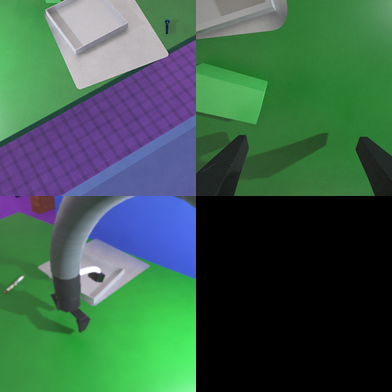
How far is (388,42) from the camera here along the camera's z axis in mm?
98

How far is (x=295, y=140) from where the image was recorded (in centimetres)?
14.2

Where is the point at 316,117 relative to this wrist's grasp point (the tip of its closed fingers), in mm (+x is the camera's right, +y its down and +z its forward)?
(13, -21, 9)

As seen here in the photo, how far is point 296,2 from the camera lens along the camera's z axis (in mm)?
84

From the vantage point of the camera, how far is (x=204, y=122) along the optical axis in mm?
125

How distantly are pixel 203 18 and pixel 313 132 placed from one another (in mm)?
127

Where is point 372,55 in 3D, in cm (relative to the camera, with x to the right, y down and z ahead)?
(6.0, -3.3, 10.2)

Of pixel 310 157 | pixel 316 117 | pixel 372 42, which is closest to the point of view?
pixel 372 42

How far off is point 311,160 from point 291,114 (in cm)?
7.2

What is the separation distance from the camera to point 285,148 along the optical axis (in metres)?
0.147

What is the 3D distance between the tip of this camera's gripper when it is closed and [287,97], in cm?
4.2

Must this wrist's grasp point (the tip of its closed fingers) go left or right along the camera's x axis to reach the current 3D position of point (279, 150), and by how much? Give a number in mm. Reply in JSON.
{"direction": "left", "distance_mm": 24}

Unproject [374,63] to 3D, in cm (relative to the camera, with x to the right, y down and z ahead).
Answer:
(6.4, -2.7, 10.5)

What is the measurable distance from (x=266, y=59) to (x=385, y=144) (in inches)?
6.22

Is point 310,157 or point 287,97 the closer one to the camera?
point 287,97

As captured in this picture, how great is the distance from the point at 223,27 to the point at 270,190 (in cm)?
20.3

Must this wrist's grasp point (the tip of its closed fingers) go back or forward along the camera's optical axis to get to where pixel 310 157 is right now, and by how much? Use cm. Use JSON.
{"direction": "forward", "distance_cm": 3.6}

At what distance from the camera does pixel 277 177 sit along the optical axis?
0.173 m

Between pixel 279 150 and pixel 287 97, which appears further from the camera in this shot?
pixel 279 150

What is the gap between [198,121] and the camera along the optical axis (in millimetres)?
124

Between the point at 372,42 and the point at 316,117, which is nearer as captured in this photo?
the point at 372,42

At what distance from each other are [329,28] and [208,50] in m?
0.086

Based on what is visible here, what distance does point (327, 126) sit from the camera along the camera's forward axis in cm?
13.4

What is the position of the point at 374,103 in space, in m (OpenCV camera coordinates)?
(0.075, 0.005, 0.123)

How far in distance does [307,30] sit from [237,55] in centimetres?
5.3

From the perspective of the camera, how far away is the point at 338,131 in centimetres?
13.9

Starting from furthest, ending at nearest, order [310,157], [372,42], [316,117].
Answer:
[310,157]
[316,117]
[372,42]
